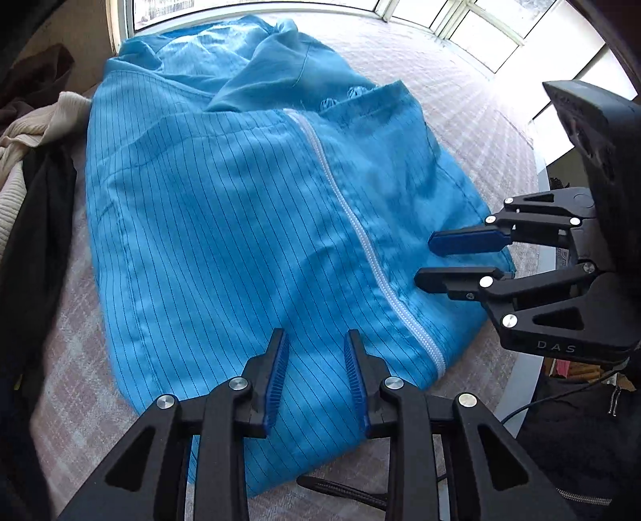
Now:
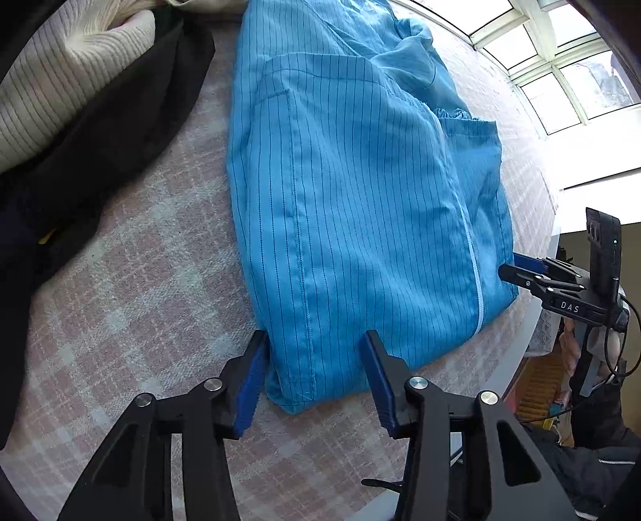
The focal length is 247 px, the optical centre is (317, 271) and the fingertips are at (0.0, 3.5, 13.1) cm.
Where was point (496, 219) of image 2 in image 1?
[456, 190]
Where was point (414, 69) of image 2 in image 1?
[272, 73]
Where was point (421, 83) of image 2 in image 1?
[284, 84]
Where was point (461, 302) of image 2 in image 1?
[387, 349]
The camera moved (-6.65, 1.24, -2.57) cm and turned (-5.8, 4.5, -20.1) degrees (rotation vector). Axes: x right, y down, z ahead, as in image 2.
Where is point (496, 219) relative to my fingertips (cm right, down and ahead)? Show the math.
Same point in image 1: (456, 190)
Lens distortion: too large to triangulate
Estimated depth: about 17.9 cm
Right of the camera: about 16.4 cm
Down from the camera: about -4.8 cm
Offset = (right, down, depth) - fingertips = (16.4, -4.8, 17.9) - (0.0, 3.5, 13.1) = (16.4, -8.3, 4.8) cm
Is that point where the fingertips would close? no
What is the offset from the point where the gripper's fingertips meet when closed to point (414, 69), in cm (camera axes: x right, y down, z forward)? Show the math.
Same point in image 1: (272, 73)
Lens distortion: too large to triangulate
Estimated depth: about 14.0 cm
Right of the camera: about 8.0 cm
Down from the camera: about -16.6 cm
Offset = (right, down, depth) - fingertips = (8.0, -16.6, 14.0) - (0.0, 3.5, 13.1) = (8.0, -20.1, 0.9) cm
Is that point where the fingertips would close? no
